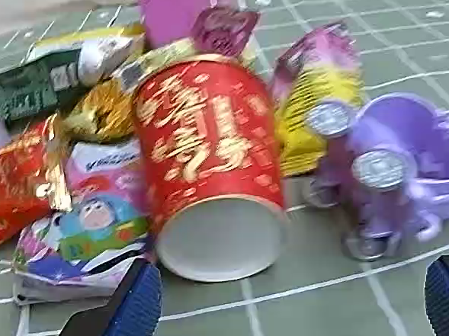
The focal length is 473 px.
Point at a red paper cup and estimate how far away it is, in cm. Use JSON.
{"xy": [209, 153], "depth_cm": 17.1}
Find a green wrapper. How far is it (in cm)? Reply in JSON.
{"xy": [18, 92], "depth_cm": 27.8}
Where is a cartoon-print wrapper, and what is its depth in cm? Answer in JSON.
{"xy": [87, 237], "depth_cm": 18.9}
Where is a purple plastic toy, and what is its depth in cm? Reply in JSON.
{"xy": [407, 161], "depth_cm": 17.1}
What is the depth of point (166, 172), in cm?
17.1
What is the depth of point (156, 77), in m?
0.21
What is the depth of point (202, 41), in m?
0.31
